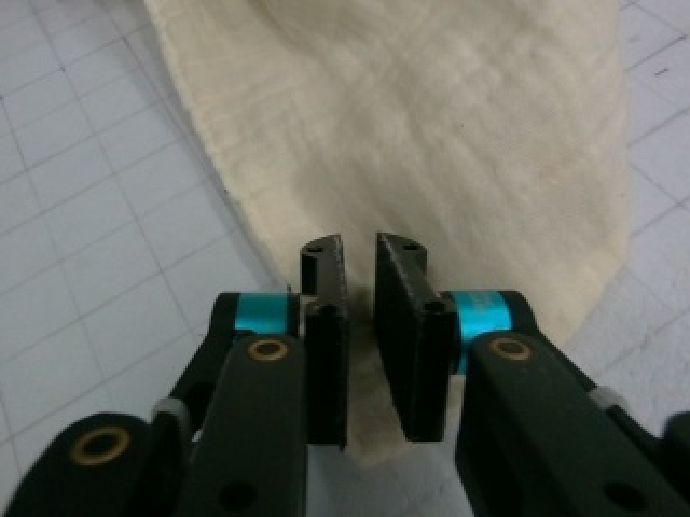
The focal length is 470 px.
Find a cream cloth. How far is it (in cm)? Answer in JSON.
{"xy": [412, 119], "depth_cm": 13.2}
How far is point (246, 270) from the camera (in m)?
0.12
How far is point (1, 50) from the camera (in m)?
0.18
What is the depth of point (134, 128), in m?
0.15
